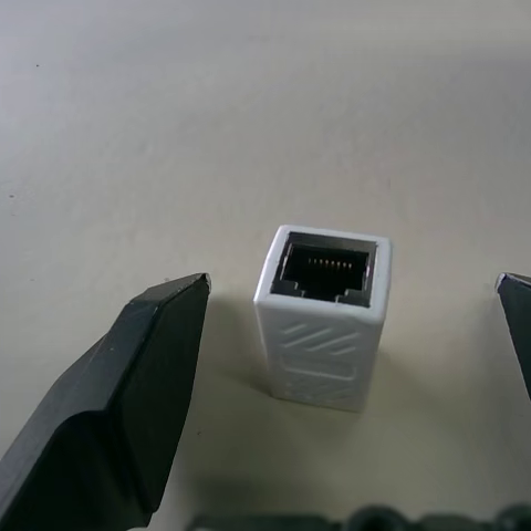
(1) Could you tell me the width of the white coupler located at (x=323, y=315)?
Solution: Roughly 2.2 centimetres.
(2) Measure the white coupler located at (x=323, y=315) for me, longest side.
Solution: Roughly 3.7 centimetres.
